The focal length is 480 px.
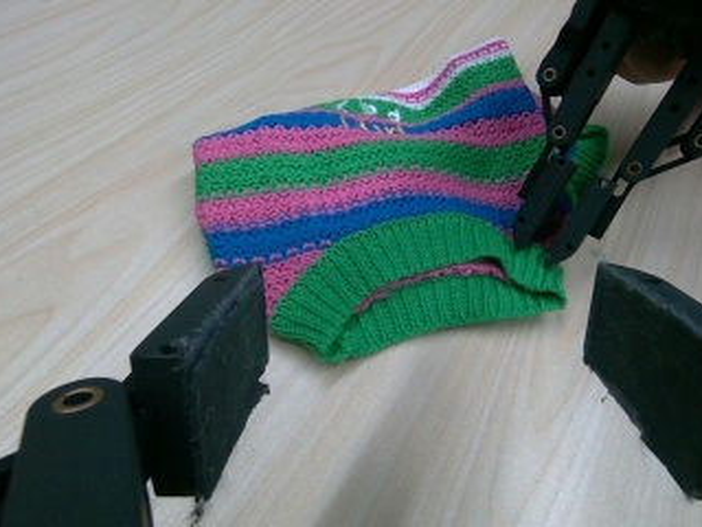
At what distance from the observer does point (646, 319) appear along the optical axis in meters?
0.078

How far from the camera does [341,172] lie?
205 mm

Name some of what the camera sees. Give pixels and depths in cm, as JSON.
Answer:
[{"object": "hat", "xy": [360, 207], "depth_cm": 19.7}]

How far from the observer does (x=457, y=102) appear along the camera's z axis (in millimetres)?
234

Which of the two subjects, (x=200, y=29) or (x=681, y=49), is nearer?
(x=681, y=49)

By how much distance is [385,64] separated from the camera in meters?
0.294

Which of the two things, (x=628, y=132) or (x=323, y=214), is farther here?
(x=628, y=132)

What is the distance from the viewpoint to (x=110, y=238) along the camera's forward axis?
198 mm

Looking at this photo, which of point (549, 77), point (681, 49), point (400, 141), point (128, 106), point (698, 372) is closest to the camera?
point (698, 372)

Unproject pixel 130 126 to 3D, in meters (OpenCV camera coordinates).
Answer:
(-0.107, -0.067, 0.240)

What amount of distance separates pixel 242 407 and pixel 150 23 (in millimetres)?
293

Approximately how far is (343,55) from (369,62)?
0.017m

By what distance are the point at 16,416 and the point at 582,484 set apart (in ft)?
0.590

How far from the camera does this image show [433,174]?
21.1cm

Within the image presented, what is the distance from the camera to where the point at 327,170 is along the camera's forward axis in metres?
0.205

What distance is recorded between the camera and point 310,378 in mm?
166

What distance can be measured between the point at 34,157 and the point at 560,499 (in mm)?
253

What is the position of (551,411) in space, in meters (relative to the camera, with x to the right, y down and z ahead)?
(0.071, 0.053, 0.164)
